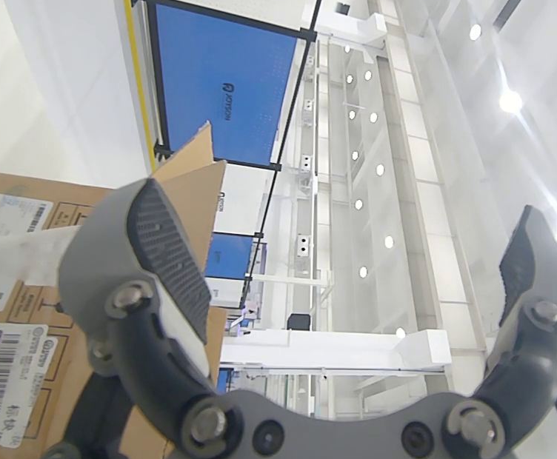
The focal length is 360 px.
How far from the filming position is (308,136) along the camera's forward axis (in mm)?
8236

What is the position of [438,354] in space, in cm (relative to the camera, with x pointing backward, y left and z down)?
(-504.2, -230.6, 184.1)

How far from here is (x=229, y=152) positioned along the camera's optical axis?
3322 mm

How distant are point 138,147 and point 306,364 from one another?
13.662 feet

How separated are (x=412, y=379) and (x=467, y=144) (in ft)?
13.56

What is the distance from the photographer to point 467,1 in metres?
5.18

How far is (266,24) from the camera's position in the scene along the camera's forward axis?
2.27 meters

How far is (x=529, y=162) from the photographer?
4.36 metres

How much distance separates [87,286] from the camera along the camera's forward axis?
0.290ft

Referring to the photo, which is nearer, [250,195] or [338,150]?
[250,195]

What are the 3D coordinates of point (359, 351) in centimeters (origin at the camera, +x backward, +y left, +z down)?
(-568.8, -128.1, 193.3)

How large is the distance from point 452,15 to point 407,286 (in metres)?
4.95

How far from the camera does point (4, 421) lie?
27.3 cm

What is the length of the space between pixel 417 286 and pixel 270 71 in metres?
4.74

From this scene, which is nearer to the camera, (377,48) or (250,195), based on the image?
(250,195)

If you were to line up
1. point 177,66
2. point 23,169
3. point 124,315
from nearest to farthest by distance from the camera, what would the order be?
point 124,315
point 23,169
point 177,66

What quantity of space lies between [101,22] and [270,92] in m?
1.21

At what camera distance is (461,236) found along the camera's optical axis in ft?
18.25

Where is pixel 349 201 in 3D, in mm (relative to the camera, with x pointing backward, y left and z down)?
(-8105, -1636, -636)

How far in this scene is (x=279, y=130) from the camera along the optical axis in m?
3.07

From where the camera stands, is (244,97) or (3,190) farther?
(244,97)

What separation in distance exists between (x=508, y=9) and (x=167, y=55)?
5.12m

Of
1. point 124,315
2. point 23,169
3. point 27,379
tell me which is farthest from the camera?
point 23,169
